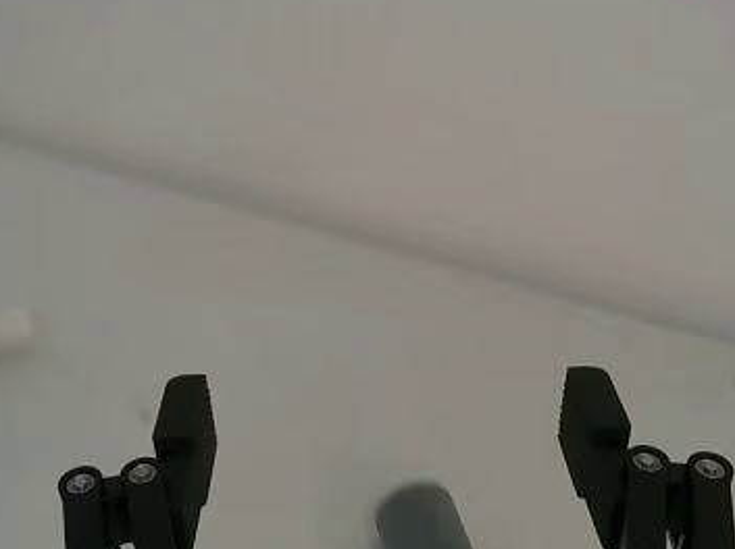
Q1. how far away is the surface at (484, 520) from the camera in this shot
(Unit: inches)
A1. Its depth is about 11.7 in.

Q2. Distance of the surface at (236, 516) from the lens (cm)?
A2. The surface at (236, 516) sits about 28.5 cm away.

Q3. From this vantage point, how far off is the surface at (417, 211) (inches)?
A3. It's 17.2 in away.

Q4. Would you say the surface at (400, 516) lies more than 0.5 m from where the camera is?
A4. no

